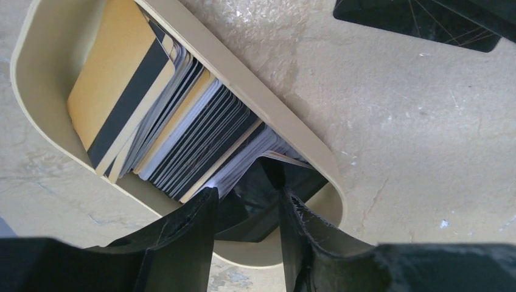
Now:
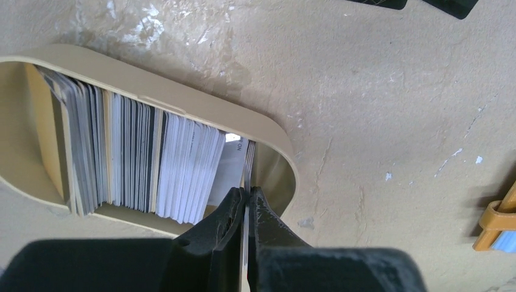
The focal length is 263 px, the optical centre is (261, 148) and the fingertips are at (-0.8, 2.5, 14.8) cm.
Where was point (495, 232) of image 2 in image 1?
out of view
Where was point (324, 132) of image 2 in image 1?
[379, 172]
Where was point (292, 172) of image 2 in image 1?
[341, 208]
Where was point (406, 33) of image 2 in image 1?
[490, 77]
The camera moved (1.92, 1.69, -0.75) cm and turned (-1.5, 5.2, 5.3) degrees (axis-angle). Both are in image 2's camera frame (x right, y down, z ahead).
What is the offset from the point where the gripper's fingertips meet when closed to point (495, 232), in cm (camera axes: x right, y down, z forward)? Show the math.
In image 1: out of view, so can't triangulate
Estimated depth ≈ 23.2 cm
Right of the camera ≈ 20.9 cm
Down from the camera ≈ 7.5 cm
From the fingertips = (right, down, depth) − fingertips = (20.9, 7.5, 23.2) − (-0.8, 2.5, 14.8) = (21.7, 5.0, 8.4) cm
Would the fingertips close on that exact spot? no
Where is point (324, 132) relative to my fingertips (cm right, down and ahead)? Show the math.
In image 1: (379, 172)
Lens distortion: small
Corrected for the turn = (379, 172) rotated by (1.5, -5.2, -5.3) degrees = (353, 155)
Parallax in x = 353 − 324 = 29 px
Pixels from centre = 353 − 261 = 92 px
Depth = (focal length × move right − pixels from centre × move ahead) / parallax = (263 × 1.92 − 92 × (-0.75)) / 29 = (504.96 − (-69)) / 29 = 573.96 / 29 = 19.8 cm
Right of the camera = (x − centre x) × depth / focal length = (324 − 261) × 19.8 / 263 = 4.7 cm
Down from the camera = (y − centre y) × depth / focal length = (132 − 148) × 19.8 / 263 = -1.2 cm
From the fingertips = (right, down, depth) − fingertips = (4.7, -1.2, 19.8) − (-0.8, 2.5, 14.8) = (5.5, -3.7, 5.0) cm
Would the fingertips close on that exact spot? no
